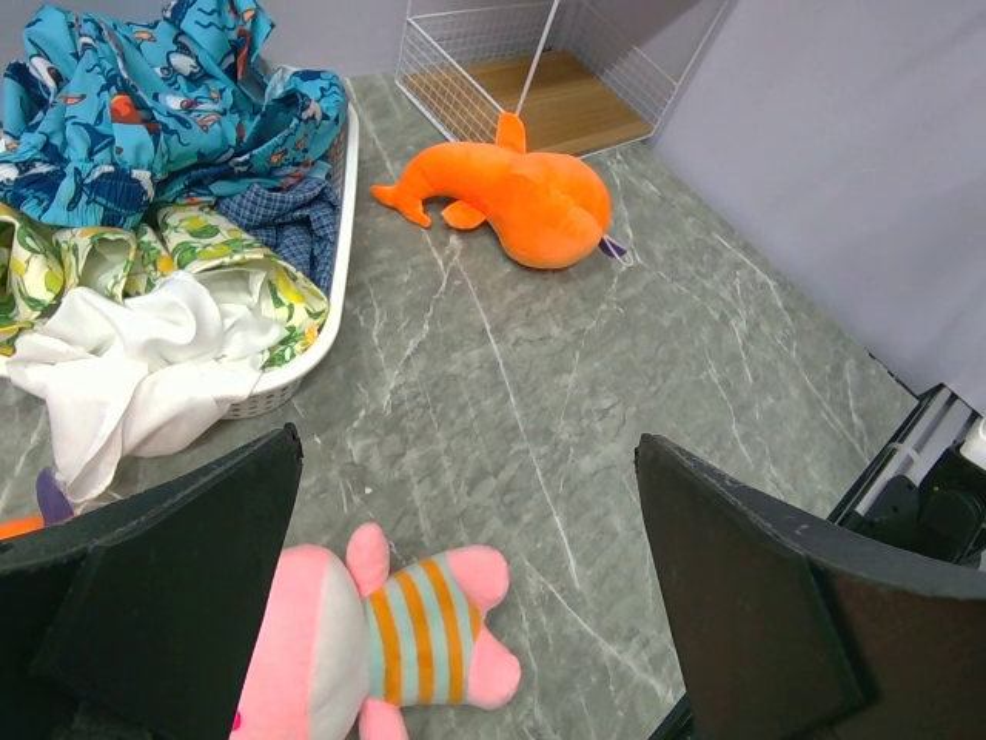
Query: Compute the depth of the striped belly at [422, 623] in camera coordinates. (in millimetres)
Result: Approximately 346 millimetres.
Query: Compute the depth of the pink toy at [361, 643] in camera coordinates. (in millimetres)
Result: Approximately 328 millimetres.
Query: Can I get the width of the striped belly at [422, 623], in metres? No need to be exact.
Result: Close to 0.07 metres.
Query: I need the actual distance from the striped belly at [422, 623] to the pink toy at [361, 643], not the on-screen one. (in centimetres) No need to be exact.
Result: That's roughly 4 centimetres.
